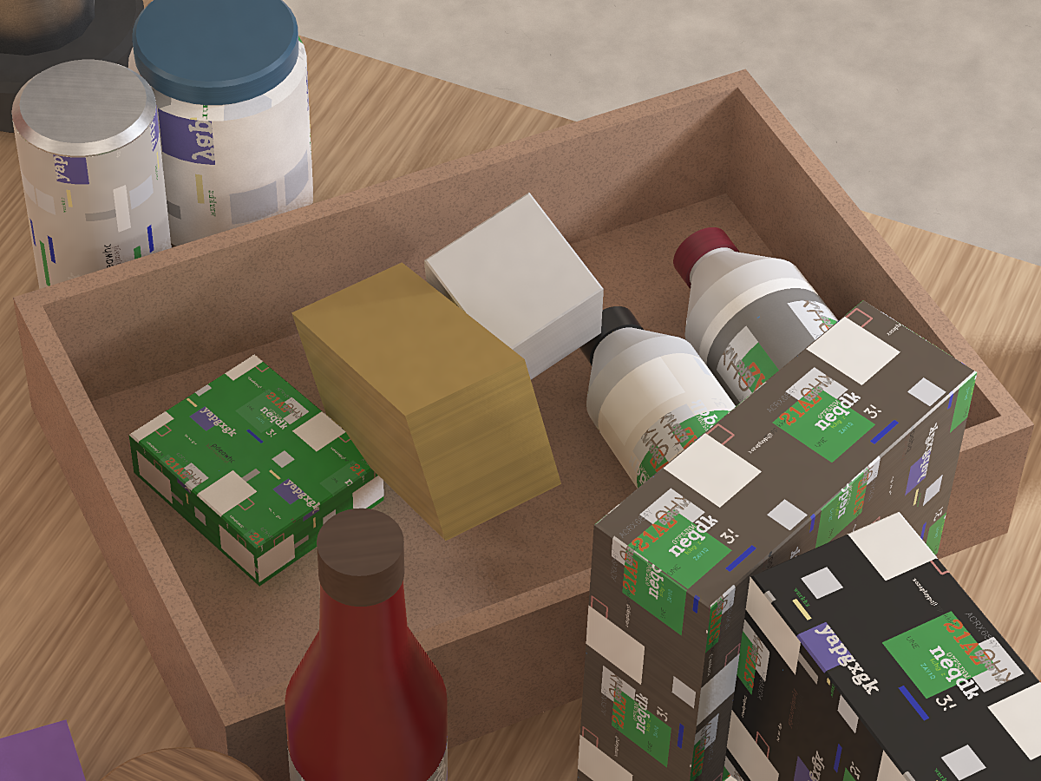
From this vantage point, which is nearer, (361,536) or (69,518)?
(361,536)

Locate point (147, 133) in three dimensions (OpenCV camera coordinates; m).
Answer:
(-0.172, -0.118, 1.223)

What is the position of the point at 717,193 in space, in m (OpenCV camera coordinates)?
(0.101, -0.101, 1.365)

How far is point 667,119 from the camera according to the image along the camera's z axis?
1307 mm

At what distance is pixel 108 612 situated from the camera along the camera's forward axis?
1.181 metres

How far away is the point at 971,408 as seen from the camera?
1195 mm

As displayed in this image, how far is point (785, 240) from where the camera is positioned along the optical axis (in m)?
1.319

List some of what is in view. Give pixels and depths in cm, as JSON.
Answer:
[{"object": "can", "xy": [90, 168], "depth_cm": 121.4}, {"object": "bottle", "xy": [365, 667], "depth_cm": 94.2}]

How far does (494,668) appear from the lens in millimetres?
1109

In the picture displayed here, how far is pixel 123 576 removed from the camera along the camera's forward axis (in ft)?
3.829

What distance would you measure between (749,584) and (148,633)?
0.320 metres

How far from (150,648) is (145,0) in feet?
1.472

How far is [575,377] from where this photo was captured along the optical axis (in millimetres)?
1278

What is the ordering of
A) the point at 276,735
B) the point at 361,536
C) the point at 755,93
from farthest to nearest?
the point at 755,93
the point at 276,735
the point at 361,536

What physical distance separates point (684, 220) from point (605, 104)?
1.033 meters

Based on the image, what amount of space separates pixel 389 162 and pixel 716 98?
0.181 meters

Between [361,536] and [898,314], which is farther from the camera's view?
[898,314]

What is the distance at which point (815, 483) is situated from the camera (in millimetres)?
979
